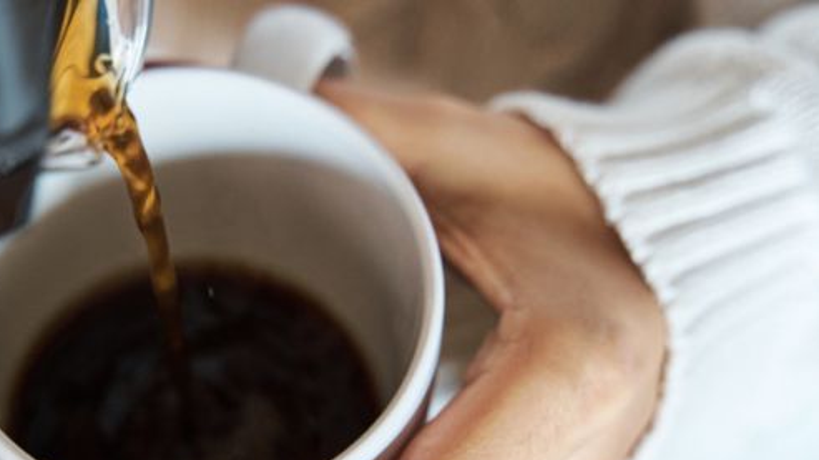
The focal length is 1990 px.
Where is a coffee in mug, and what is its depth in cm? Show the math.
Position in the image: (205, 407)
Edge pixels: (14, 404), (367, 376)
Apparent size = sqrt((367 - 14)**2 + (404 - 376)**2) = 354 px
True size ~ 7.4 cm
Depth = focal length * true size / apparent size = 1990 * 7.4 / 354 = 41.6 cm
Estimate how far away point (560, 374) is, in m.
0.386
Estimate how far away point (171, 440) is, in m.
0.412
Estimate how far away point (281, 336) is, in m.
0.422
